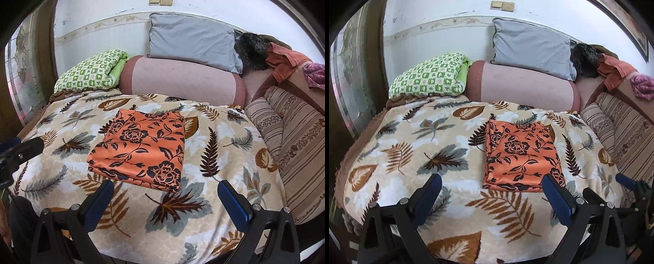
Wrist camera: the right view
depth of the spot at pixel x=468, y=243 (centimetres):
21
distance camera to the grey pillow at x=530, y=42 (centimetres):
62
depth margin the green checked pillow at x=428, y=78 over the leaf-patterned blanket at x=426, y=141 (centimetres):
16
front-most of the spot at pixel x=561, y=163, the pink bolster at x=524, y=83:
spot at pixel x=561, y=163
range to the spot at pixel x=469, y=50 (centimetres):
77
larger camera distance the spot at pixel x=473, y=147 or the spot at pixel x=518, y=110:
spot at pixel x=518, y=110
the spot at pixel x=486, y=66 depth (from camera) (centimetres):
70
